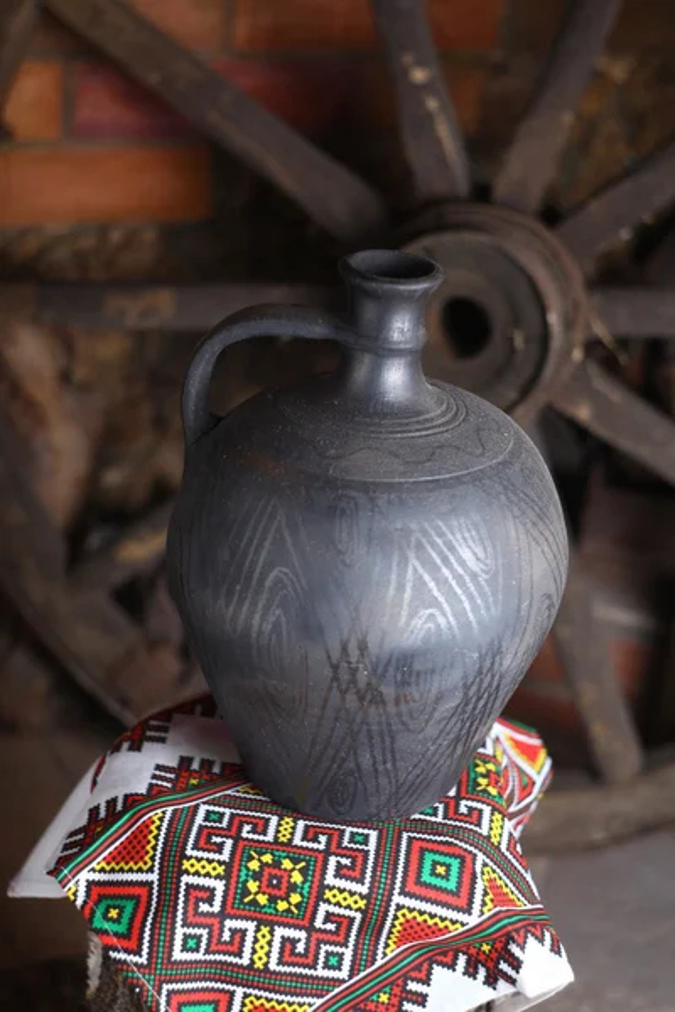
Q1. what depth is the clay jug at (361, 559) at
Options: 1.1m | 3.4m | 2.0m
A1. 1.1m

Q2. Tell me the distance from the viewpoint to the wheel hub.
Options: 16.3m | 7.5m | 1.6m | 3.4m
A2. 1.6m

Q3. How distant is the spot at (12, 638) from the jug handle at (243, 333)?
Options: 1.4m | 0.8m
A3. 0.8m

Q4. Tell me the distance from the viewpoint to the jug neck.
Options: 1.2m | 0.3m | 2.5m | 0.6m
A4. 1.2m

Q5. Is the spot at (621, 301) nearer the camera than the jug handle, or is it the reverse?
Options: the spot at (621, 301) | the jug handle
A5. the jug handle

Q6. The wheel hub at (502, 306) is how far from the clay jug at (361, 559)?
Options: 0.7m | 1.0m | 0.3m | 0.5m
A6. 0.5m

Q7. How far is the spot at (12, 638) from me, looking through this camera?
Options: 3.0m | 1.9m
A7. 1.9m

